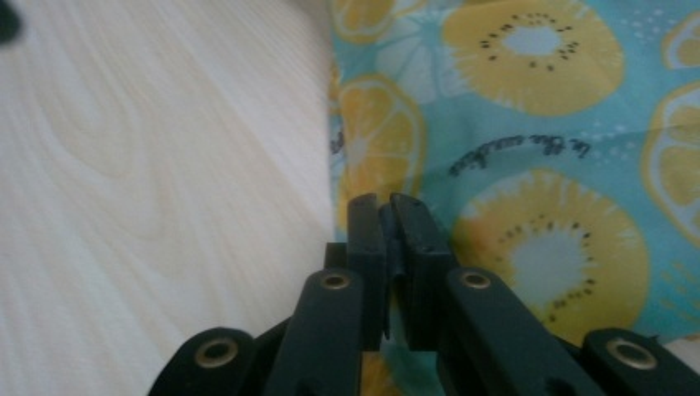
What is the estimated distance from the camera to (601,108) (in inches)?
4.60

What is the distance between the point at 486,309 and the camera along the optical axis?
60mm

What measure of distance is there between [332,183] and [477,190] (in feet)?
0.153

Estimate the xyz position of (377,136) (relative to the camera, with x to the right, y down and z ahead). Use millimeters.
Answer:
(9, -20, 114)

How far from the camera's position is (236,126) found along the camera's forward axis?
0.142 metres

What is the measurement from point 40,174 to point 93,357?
0.073m

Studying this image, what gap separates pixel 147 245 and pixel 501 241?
111 mm

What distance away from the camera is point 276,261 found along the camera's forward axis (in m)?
0.119

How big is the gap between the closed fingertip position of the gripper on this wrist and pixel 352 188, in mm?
12

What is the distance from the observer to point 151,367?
105mm

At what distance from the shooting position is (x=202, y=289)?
0.377 ft

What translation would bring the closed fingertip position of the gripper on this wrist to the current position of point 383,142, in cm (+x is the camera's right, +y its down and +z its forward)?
(0.2, -2.4, 0.0)

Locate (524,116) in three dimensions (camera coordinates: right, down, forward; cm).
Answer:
(4.7, -2.2, 9.7)

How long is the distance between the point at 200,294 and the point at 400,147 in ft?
0.257

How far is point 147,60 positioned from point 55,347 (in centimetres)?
11.7

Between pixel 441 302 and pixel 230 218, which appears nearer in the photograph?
pixel 441 302

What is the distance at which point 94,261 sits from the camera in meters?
0.118

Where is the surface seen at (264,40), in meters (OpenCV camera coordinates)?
(-0.038, -0.071, 0.162)

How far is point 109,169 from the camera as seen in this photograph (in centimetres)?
13.3

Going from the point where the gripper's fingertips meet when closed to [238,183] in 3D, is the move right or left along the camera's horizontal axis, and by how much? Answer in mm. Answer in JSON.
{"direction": "left", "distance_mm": 49}

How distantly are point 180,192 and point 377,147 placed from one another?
73mm

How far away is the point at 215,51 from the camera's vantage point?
0.159 meters

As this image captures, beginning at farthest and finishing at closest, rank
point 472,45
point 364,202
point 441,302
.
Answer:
point 472,45 → point 364,202 → point 441,302

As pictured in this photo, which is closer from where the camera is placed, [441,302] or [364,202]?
[441,302]

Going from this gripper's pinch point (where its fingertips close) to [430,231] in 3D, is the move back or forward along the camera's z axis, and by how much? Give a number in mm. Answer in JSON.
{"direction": "back", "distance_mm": 31}

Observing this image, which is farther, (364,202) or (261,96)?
(261,96)

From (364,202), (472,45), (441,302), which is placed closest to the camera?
(441,302)
